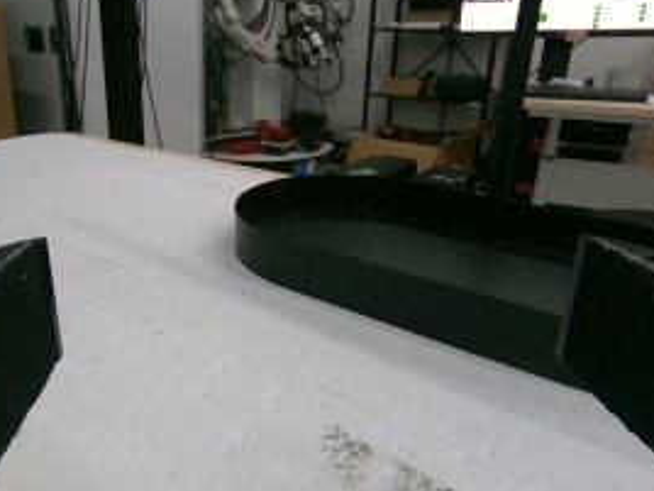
<question>Which lies at a shorter distance from the camera: point (384, 15) or the black oval tray at (416, 257)?</question>
<answer>black oval tray at (416, 257)</answer>
<question>Relative to the camera, is point (169, 489) nearer than point (294, 436)?</question>
<answer>yes</answer>
<question>What's the distance from my viewpoint to point (608, 50)? Give it in centimetres. Just the number.</question>
<answer>285</answer>
